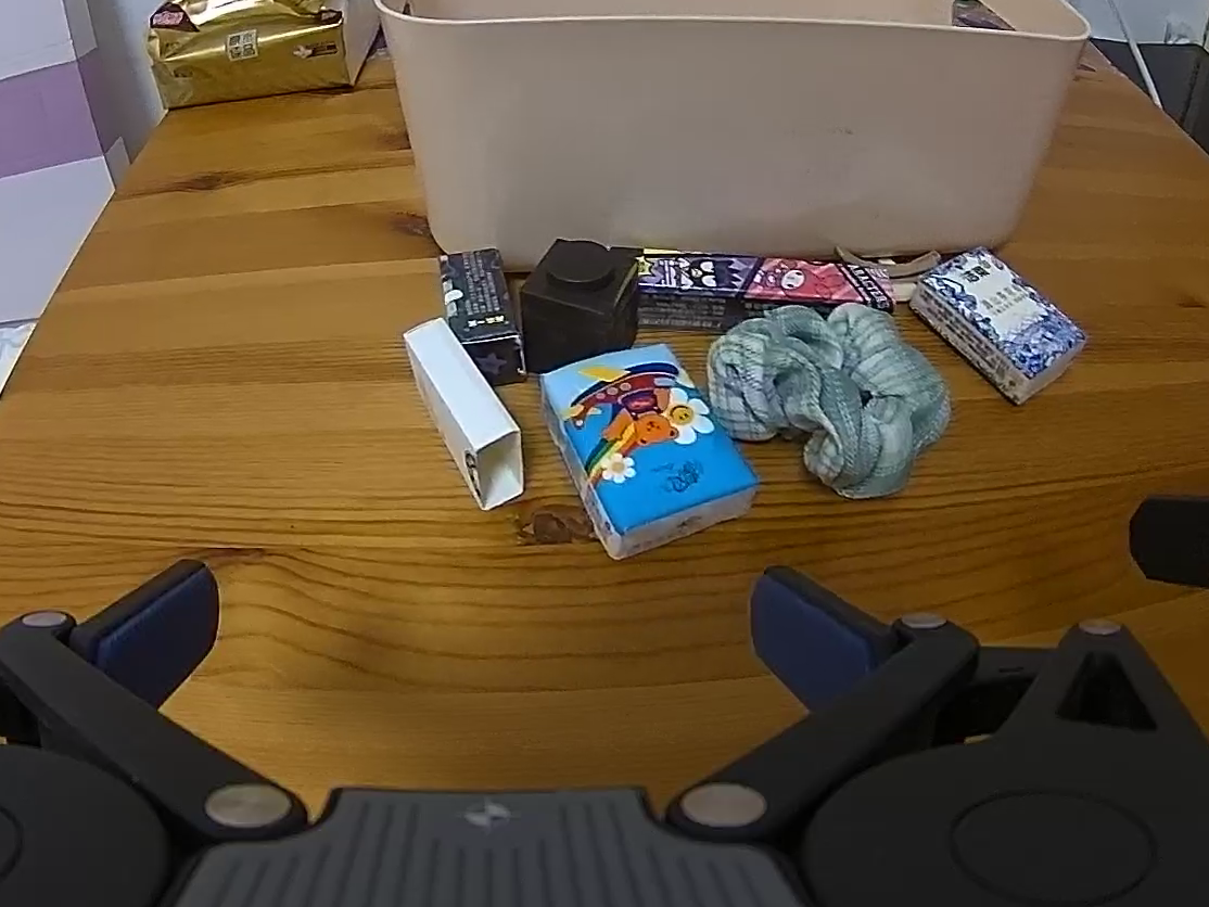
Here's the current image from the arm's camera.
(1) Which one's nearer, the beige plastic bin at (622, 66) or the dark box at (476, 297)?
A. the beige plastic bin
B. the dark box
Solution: A
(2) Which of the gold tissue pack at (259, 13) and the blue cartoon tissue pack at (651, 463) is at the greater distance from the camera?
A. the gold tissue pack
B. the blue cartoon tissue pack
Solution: A
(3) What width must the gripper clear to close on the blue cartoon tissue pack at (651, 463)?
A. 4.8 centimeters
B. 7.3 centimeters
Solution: A
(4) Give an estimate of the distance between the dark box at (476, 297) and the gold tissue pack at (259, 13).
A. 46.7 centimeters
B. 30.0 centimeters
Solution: B
